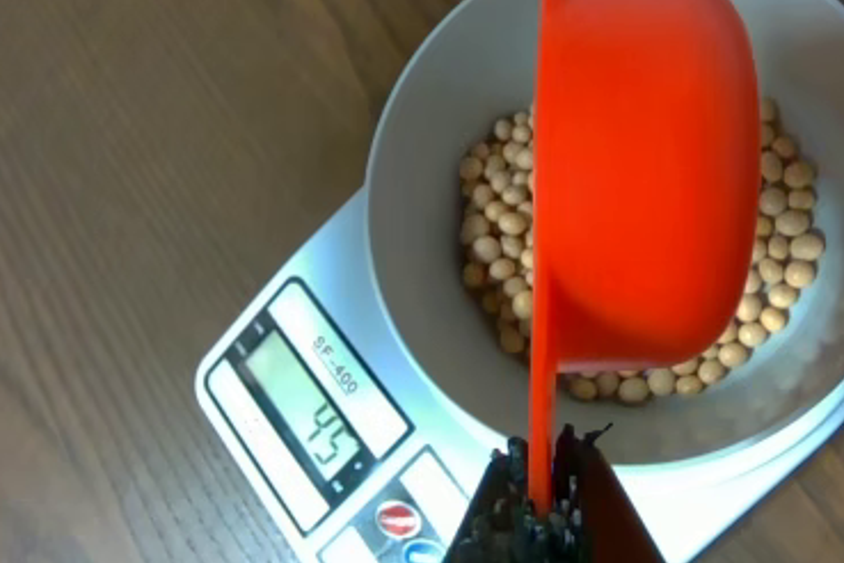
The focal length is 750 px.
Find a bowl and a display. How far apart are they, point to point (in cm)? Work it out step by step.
Bowl: pixel (824, 72), depth ≈ 16.6 cm
Display: pixel (321, 433), depth ≈ 24.1 cm
Difference in the image plane ≈ 16.7 cm
Depth difference = 24.1 - 16.6 = 7.5 cm
Distance = √(difference in the image plane² + depth difference²) = √(16.7² + 7.5²) = 18.3 cm
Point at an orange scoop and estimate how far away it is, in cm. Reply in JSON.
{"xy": [648, 152], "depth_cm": 8.2}
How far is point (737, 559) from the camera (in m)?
0.218
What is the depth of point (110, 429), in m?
0.285
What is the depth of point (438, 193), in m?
0.196
